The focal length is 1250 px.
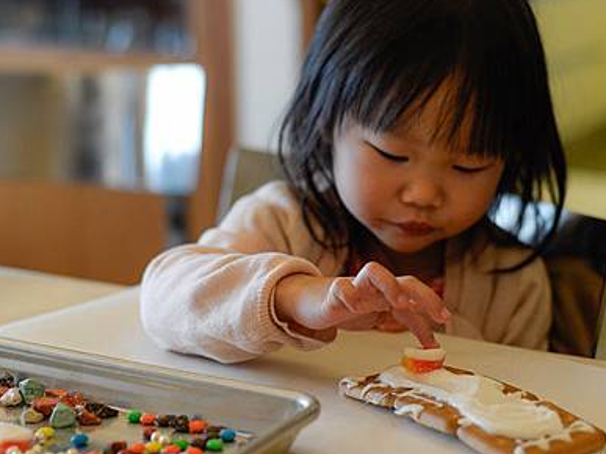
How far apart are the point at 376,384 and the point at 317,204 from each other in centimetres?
37

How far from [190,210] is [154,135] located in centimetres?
128

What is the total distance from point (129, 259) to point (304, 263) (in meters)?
2.23

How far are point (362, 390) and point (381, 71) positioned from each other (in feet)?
1.03

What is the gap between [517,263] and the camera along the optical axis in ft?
3.94

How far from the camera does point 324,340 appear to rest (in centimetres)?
91

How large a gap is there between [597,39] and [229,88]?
8.43 ft

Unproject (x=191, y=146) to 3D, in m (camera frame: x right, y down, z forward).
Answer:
(-0.15, -0.11, 1.67)

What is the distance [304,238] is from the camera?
119cm

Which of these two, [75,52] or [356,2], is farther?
[75,52]

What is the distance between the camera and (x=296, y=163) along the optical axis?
1.18 meters

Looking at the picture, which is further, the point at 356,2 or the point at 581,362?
the point at 356,2

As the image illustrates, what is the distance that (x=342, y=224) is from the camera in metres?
1.20

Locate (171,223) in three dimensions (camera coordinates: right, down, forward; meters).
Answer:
(-0.21, -0.01, 1.96)

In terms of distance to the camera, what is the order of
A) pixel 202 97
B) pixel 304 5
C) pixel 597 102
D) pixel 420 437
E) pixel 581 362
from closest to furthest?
pixel 420 437, pixel 581 362, pixel 202 97, pixel 304 5, pixel 597 102

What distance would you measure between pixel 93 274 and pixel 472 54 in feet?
7.43

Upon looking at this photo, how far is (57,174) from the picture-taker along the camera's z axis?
5.74 ft

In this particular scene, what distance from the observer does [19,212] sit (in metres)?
3.26

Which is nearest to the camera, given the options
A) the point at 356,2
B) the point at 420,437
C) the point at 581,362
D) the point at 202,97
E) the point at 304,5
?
the point at 420,437

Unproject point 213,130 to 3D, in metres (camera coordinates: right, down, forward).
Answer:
(-0.21, -0.23, 2.96)

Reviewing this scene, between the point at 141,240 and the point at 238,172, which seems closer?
the point at 238,172

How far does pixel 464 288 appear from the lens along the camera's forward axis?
3.98 feet

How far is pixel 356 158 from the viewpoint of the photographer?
105 centimetres
